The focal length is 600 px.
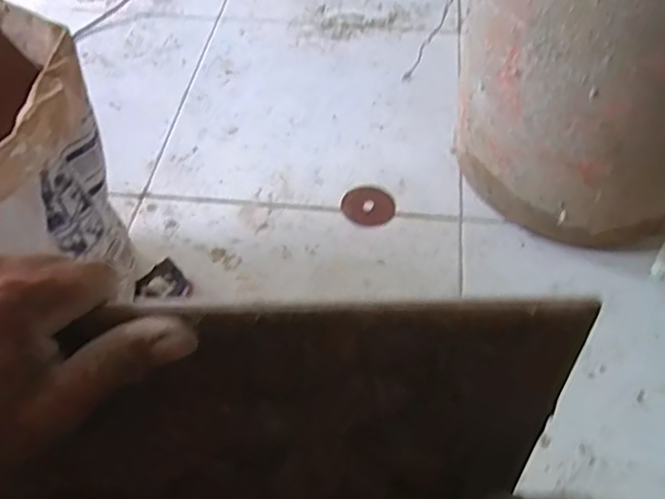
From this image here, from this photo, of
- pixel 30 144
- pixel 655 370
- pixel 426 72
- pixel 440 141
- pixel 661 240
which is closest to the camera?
pixel 30 144

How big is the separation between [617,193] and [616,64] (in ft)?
0.670

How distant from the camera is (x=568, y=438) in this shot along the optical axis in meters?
0.708

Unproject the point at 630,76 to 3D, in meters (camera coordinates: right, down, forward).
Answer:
(0.313, -0.181, 0.618)

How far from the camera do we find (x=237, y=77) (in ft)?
3.846

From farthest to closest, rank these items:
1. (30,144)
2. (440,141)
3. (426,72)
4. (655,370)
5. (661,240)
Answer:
(426,72) > (440,141) > (661,240) > (655,370) > (30,144)

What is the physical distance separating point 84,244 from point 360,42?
2.568ft

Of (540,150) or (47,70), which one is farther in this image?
(540,150)

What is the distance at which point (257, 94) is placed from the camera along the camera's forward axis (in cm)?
113.0

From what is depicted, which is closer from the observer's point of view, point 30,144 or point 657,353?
point 30,144

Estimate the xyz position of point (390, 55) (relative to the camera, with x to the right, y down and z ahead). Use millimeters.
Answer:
(116, -386, 1199)

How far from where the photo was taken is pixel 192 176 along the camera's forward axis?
101.2 centimetres

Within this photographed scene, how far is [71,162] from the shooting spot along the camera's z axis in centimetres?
62.0

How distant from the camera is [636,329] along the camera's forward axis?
79.3 centimetres

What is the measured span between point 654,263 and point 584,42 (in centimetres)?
39.3

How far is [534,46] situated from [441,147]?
1.215ft

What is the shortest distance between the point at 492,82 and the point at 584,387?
0.403 meters

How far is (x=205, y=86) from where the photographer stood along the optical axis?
1.162m

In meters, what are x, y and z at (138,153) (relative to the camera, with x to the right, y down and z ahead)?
(-0.327, -0.161, 1.038)

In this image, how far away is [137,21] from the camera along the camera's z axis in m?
1.282

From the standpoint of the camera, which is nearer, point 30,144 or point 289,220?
point 30,144

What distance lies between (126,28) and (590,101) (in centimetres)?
97.8

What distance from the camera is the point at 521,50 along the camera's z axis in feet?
2.242
